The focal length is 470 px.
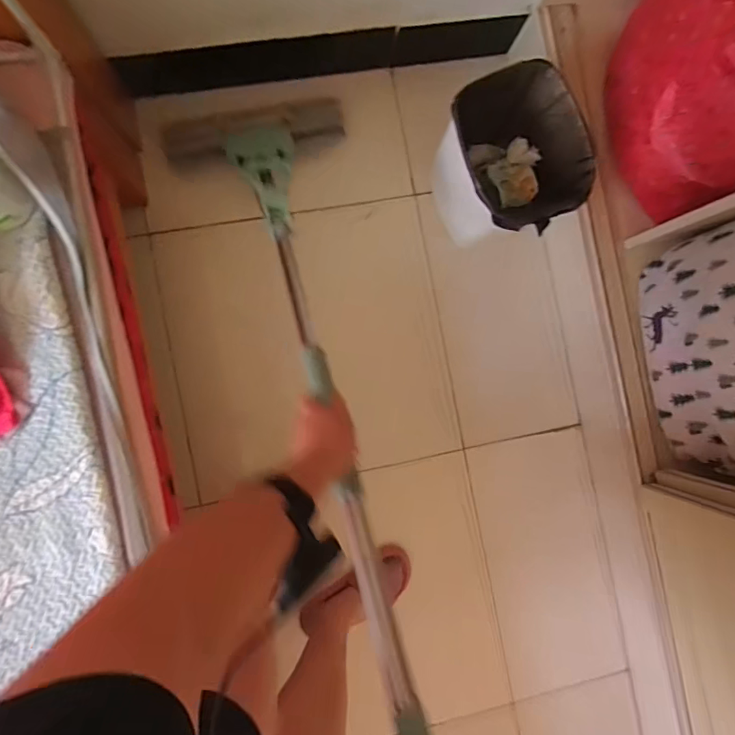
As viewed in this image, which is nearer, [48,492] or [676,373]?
[48,492]

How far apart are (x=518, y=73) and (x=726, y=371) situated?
61.2 cm

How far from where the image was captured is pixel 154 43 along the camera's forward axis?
876mm

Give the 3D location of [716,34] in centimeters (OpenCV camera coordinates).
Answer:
(50.2, -47.9, 67.3)

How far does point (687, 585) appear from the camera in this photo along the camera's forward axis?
837mm

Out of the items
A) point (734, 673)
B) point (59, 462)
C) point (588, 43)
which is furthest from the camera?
point (588, 43)

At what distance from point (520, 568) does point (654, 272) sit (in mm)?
811

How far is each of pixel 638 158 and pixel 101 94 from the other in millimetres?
977

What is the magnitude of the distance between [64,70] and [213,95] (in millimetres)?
385

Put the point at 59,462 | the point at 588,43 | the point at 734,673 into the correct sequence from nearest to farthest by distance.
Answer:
1. the point at 59,462
2. the point at 734,673
3. the point at 588,43

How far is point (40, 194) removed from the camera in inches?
23.38

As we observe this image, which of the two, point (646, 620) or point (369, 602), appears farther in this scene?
point (646, 620)

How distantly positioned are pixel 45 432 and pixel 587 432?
1007 mm

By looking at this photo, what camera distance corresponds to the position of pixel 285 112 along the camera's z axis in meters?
1.003

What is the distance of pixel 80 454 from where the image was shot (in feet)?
2.109

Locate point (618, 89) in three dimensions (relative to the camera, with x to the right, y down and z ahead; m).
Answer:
(0.461, -0.511, 0.861)

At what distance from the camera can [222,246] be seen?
104.5cm

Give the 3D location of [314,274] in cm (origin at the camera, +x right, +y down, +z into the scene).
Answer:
(-12.7, -22.3, 112.1)

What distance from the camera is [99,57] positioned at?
0.830 metres

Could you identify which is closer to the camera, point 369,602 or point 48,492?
point 369,602

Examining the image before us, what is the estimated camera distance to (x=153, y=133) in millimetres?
945

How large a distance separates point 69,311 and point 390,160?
0.717 meters

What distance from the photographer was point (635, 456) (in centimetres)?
93.3
